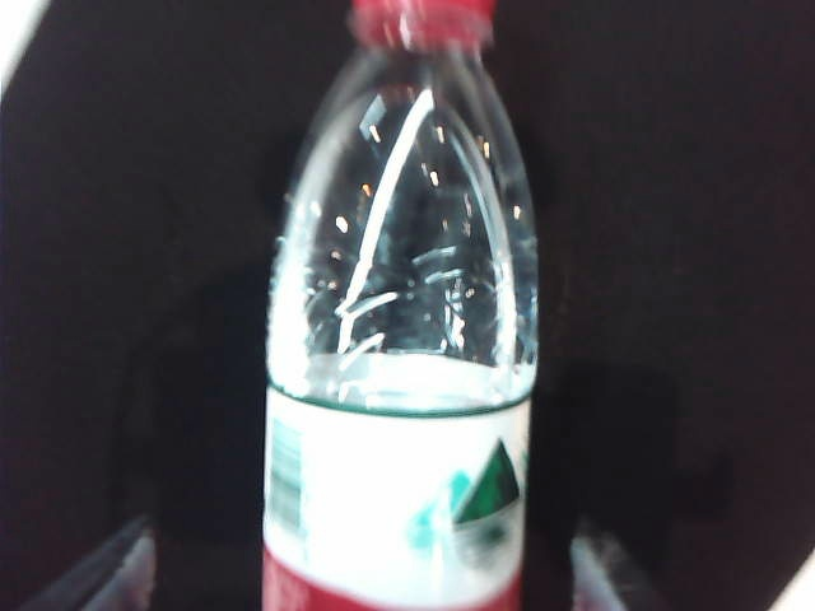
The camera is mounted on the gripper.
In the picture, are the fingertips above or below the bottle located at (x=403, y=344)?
Below.

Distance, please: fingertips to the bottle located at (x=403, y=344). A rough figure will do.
4 cm.

